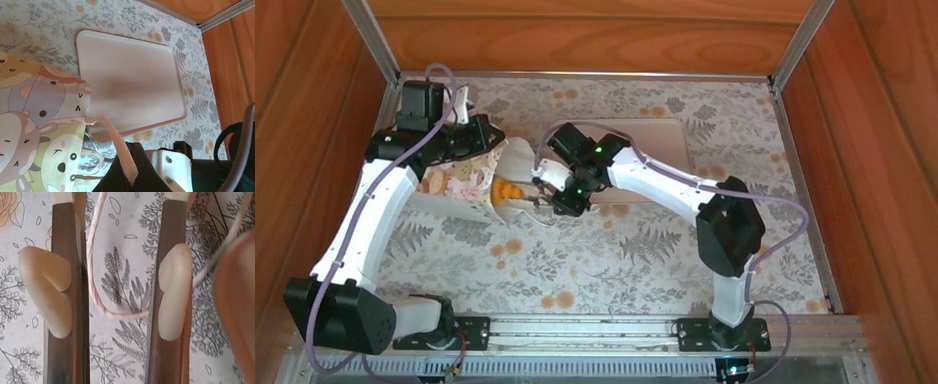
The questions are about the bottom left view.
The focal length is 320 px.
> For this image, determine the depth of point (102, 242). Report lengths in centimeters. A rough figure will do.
19 centimeters
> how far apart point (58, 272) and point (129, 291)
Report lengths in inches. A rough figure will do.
5 inches
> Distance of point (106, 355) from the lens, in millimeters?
197 millimeters
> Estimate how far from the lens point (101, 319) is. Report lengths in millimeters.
197 millimeters
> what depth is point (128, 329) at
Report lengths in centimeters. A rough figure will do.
20 centimeters
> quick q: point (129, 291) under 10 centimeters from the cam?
No
